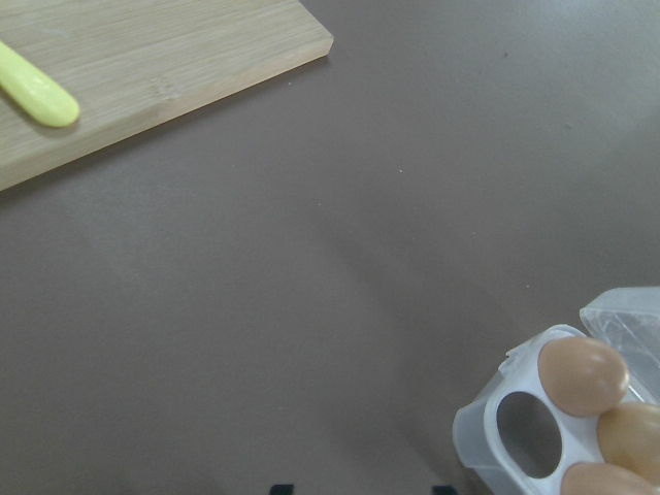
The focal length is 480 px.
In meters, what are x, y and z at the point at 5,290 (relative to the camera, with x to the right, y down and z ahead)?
(-0.144, 0.018, 0.212)

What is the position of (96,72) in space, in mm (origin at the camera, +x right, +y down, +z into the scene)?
(-127, -96, 259)

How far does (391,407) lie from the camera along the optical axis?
0.253 meters

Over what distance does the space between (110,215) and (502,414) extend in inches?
9.42

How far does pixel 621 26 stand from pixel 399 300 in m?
0.545

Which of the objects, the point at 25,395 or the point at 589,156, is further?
the point at 589,156

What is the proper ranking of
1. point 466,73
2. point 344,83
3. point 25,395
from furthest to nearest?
point 466,73, point 344,83, point 25,395

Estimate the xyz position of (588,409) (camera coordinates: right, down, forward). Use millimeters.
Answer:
(132, 82, 245)

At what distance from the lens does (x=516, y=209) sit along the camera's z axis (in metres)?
0.362

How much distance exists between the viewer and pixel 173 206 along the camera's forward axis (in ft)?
0.852

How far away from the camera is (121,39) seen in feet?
0.905

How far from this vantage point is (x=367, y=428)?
0.243 m

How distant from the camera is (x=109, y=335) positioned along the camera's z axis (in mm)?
219

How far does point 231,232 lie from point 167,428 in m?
0.105

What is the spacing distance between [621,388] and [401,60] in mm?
288

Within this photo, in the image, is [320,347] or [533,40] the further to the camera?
[533,40]

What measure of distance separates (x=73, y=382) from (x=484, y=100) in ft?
1.208

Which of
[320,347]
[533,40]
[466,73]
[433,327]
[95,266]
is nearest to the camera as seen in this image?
[95,266]

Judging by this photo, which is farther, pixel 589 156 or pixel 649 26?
pixel 649 26

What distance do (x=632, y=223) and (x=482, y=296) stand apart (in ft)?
0.645

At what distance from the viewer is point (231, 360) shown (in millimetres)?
234

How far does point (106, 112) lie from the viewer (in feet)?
0.824

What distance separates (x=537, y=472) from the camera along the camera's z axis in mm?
264
